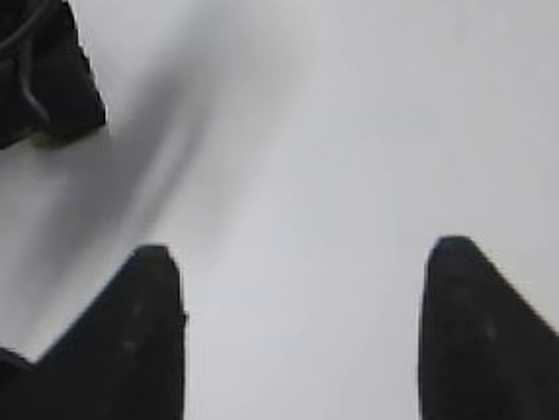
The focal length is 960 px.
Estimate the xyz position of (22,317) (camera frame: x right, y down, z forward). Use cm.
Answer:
(-9.3, 3.8, 35.8)

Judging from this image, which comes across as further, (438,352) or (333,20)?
(333,20)

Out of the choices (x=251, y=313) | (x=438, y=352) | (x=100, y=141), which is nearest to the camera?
(x=438, y=352)

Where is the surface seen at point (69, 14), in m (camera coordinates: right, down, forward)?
(-0.077, -0.072, 0.350)

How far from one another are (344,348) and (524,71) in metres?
0.148

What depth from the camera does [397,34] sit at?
0.418 metres

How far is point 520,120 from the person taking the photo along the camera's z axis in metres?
0.393

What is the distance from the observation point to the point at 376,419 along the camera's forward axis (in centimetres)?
33.4

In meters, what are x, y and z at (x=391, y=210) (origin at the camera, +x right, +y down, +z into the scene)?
(0.044, 0.000, 0.374)

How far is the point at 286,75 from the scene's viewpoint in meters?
0.408

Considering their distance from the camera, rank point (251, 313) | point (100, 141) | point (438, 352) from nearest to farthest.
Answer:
point (438, 352), point (251, 313), point (100, 141)

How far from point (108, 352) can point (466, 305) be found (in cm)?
3.6

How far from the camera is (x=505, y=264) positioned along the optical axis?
1.184 ft

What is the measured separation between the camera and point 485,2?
426mm

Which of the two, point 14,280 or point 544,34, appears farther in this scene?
point 544,34

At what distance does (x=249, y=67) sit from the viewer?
0.411m

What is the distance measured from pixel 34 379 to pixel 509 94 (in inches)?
13.33

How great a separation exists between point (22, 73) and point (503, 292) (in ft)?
0.838

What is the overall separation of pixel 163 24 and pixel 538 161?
0.174m

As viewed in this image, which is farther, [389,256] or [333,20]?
[333,20]

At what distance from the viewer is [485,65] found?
0.408 metres

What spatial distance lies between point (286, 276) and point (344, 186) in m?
0.045

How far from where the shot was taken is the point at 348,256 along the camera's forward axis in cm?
36.4
